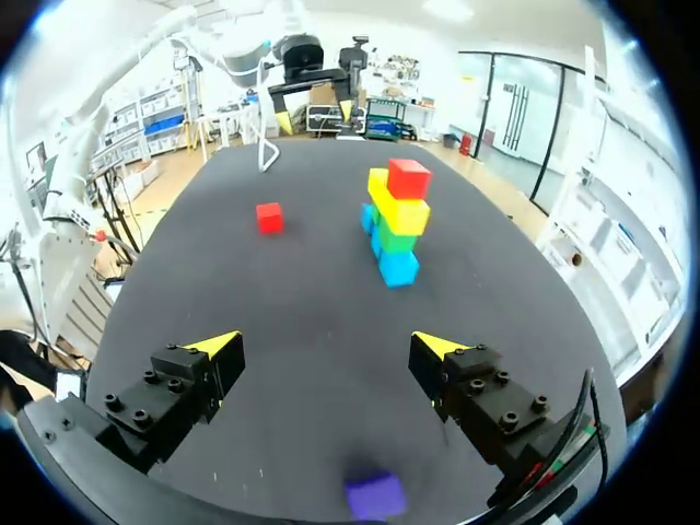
depth to the point at (488, 276) (centimeters) = 25.7
measured distance the point at (488, 276) to the point at (506, 158) (centimeters) = 433.1
depth at the point at (310, 212) (centimeters) = 34.1
the point at (506, 158) to the point at (342, 185) depth separation (centimeters) = 258.3
real distance the point at (137, 237) to the point at (482, 356) (centimeters) = 227.5
the point at (342, 185) to the point at (310, 212) dist (centimeters) = 11.3
